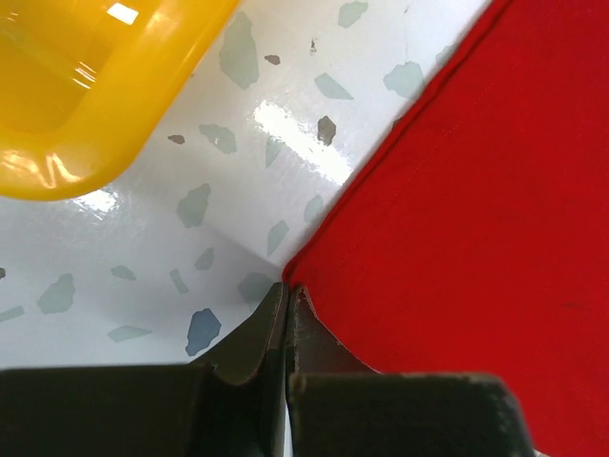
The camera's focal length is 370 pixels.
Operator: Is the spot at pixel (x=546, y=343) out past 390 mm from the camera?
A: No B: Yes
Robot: A
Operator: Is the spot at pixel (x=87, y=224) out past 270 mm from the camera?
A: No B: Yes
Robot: A
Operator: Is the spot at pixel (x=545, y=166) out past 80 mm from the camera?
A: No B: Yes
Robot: B
